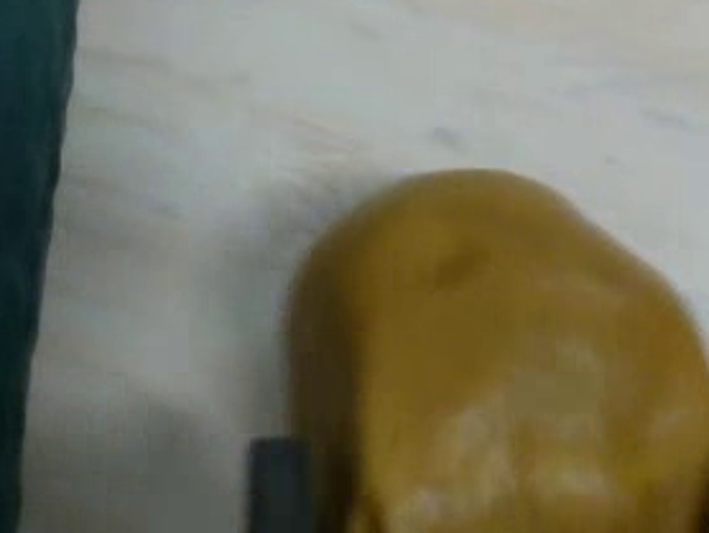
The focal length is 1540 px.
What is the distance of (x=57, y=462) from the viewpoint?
9.14 inches

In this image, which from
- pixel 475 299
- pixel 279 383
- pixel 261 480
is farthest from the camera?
pixel 279 383

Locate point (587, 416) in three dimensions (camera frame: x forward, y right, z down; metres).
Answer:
(0.187, 0.028, 0.018)

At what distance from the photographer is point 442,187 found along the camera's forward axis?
20.7cm

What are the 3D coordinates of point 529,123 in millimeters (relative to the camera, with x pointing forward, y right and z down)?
(253, 28, -23)

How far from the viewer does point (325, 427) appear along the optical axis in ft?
0.643

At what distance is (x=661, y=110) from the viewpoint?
0.840 feet

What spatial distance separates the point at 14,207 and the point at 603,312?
8.2 centimetres

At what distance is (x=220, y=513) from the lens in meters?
0.234

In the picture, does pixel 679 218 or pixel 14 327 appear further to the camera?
pixel 679 218

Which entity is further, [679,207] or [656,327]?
[679,207]

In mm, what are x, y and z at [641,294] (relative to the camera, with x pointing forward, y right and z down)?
(200, 37, 4)

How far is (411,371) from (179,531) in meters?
0.061

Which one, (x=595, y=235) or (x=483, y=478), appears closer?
(x=483, y=478)

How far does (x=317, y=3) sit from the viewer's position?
9.94 inches

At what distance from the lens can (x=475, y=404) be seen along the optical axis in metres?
0.186

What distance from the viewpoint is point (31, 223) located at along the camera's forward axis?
217 mm

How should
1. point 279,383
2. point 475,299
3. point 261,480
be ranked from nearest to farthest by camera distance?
1. point 261,480
2. point 475,299
3. point 279,383

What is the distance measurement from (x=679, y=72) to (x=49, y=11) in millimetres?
103

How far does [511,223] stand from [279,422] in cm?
5.7

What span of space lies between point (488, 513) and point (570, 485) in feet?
0.035

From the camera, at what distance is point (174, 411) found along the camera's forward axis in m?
0.236
